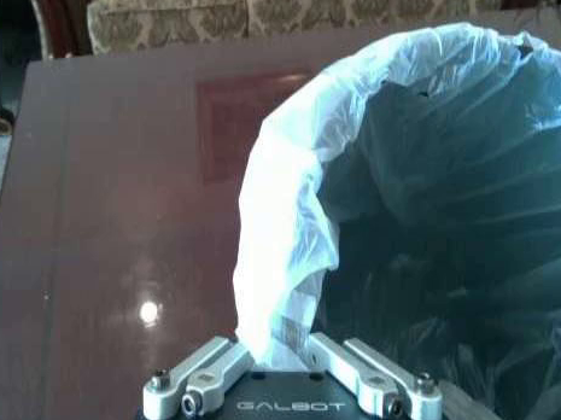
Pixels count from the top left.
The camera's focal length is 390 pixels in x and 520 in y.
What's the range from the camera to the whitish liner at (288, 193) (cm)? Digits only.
19.2
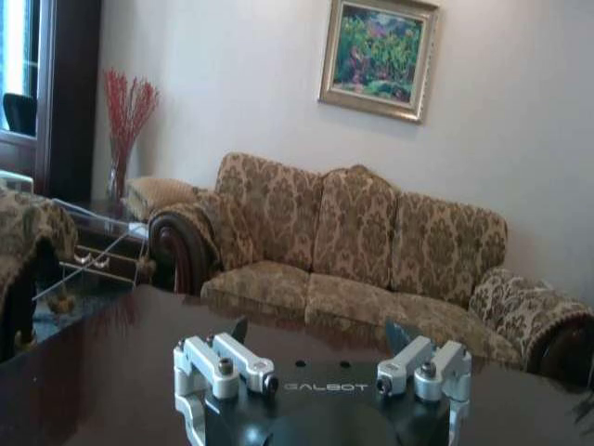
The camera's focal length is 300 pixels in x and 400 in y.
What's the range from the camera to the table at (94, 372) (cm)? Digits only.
63.5
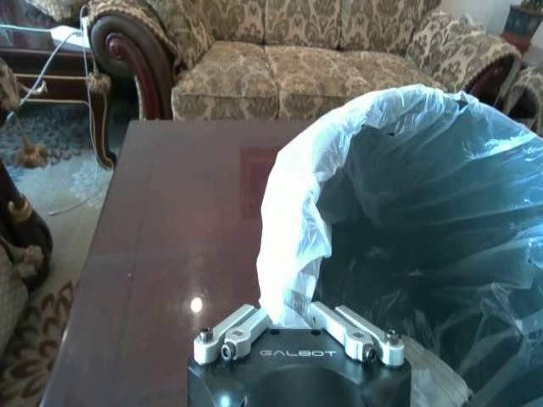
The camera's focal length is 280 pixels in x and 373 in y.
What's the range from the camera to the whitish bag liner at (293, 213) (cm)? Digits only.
19.1
